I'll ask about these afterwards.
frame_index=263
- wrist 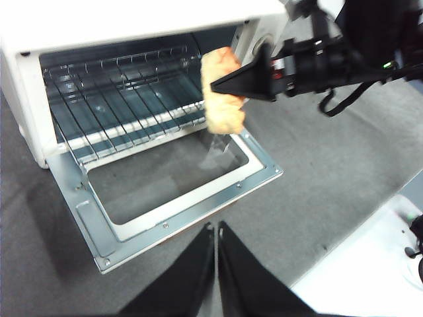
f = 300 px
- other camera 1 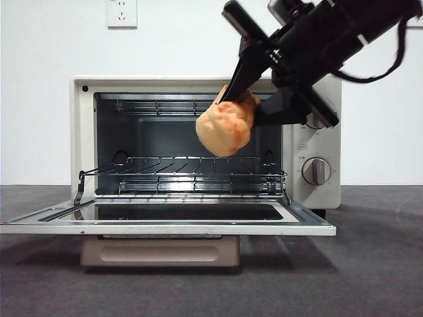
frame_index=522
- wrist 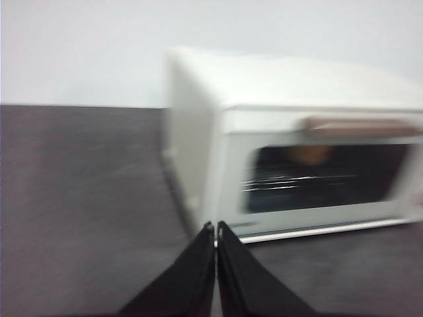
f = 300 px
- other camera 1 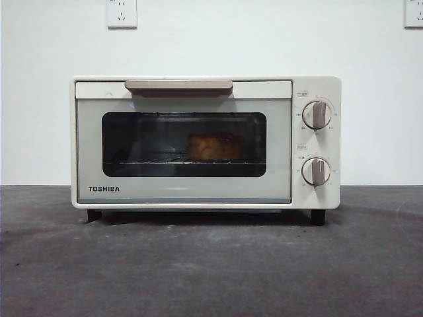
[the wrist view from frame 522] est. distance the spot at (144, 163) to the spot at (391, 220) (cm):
40.0
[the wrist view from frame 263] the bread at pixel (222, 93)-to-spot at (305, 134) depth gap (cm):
25.1
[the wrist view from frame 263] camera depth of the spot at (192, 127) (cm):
49.6
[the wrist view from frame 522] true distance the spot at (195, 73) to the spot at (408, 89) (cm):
28.9
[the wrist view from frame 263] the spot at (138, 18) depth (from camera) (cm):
30.8
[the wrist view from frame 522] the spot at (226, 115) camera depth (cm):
25.9
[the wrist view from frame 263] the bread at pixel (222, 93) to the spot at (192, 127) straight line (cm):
15.3
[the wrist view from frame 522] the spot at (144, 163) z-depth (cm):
52.7
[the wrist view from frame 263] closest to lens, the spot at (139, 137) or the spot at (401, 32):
spot at (401, 32)
